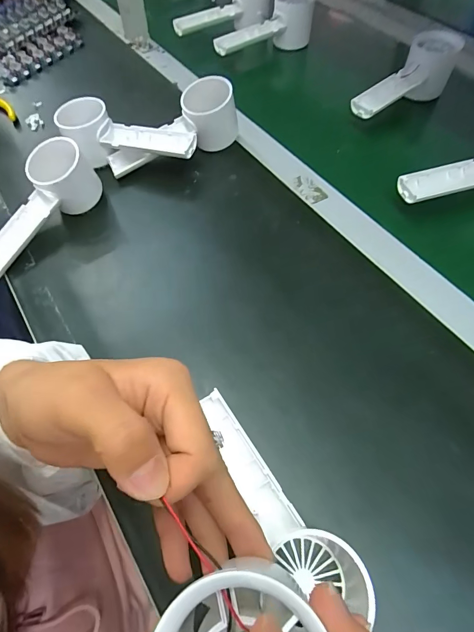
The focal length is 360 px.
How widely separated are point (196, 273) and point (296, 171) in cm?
17.6

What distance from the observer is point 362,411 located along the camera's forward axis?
273 mm

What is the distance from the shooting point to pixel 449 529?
242mm

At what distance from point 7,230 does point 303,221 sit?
306 mm

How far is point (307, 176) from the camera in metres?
0.413

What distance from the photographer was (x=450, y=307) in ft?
1.086

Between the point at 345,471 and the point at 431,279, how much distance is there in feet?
0.644

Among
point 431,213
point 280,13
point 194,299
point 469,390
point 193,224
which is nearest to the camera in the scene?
point 469,390

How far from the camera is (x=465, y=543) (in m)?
0.238

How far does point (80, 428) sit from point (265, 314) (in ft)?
0.719

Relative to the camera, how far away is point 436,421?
267mm

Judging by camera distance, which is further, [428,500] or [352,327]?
[352,327]

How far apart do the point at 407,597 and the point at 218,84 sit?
0.479 m

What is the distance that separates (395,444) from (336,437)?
0.136ft

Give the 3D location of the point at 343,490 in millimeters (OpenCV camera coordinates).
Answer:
(76, 125, 256)

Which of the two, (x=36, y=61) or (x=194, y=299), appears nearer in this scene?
(x=194, y=299)

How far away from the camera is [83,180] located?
1.240 ft

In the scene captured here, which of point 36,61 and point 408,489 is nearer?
point 408,489

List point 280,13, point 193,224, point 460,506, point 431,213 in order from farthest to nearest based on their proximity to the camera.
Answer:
point 280,13 → point 431,213 → point 193,224 → point 460,506

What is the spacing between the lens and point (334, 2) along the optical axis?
64.0 cm

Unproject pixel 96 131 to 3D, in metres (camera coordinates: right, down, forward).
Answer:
(-0.152, -0.199, 0.395)

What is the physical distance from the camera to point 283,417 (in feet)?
0.926

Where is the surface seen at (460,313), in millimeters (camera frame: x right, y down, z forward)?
(197, -2, 329)
